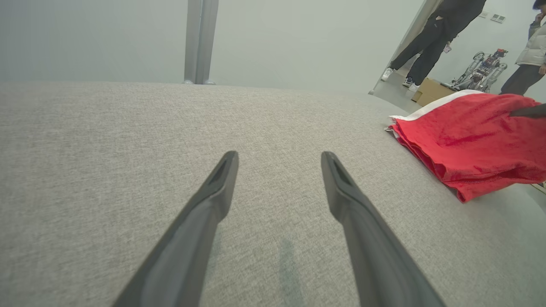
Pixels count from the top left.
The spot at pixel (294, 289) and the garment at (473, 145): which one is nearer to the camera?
The spot at pixel (294, 289)
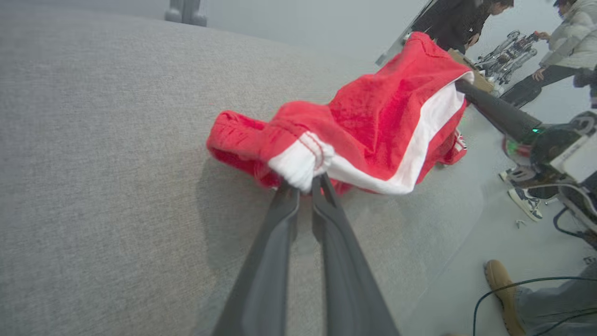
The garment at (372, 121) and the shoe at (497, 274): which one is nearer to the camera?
The garment
